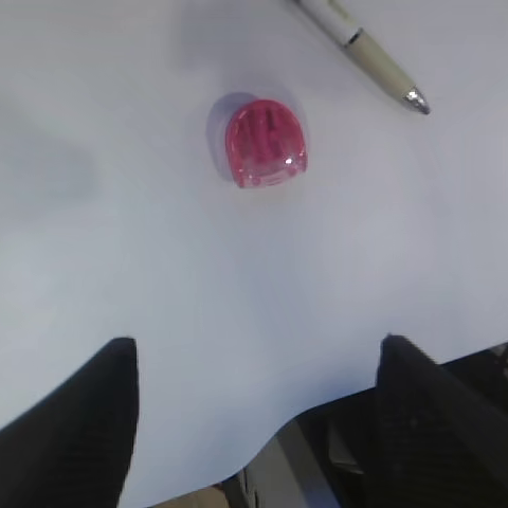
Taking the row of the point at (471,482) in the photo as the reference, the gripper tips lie above it.
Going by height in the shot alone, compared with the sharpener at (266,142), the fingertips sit lower.
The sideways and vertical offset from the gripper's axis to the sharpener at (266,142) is 5 mm to the right and 26 mm up.
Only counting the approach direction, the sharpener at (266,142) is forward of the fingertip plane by 144 mm.
